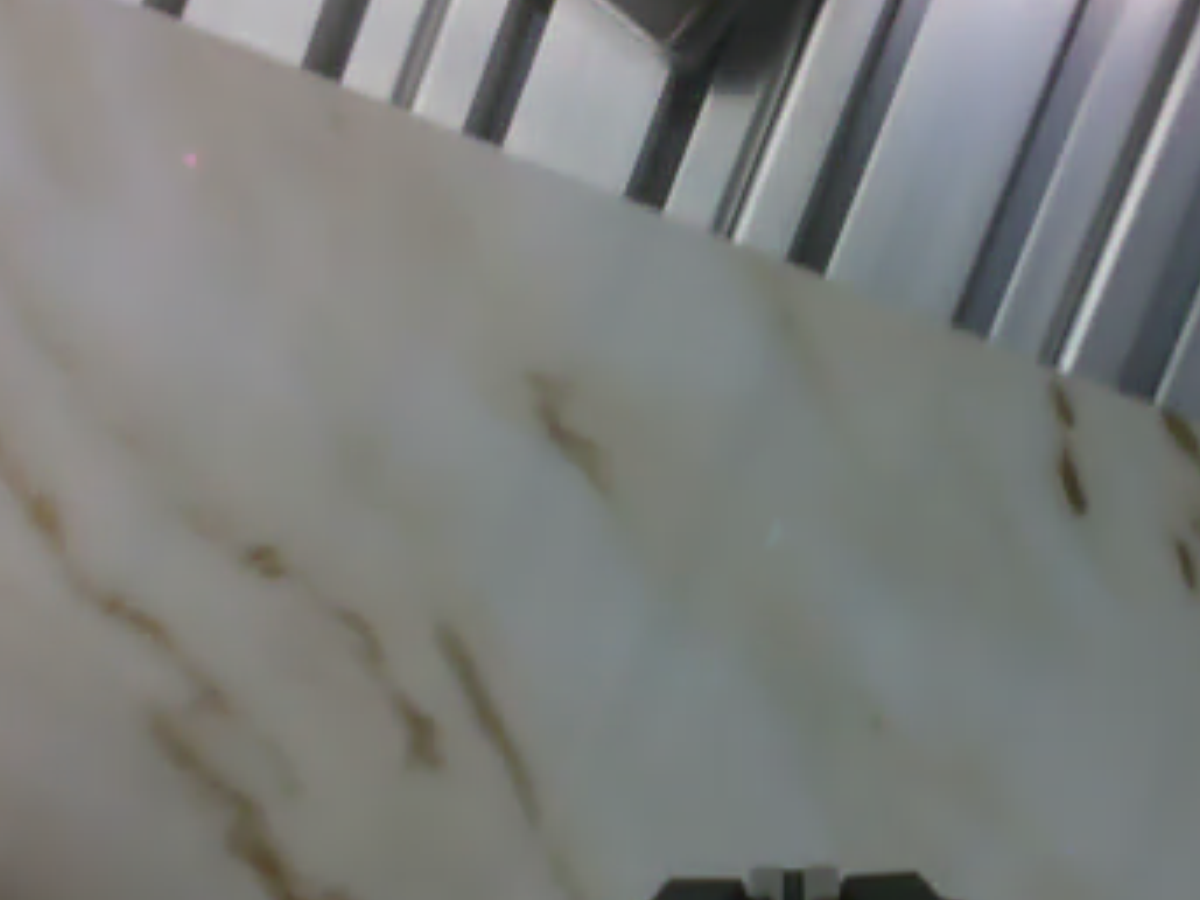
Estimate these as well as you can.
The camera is 36cm above the table.
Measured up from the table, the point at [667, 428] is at 0cm.
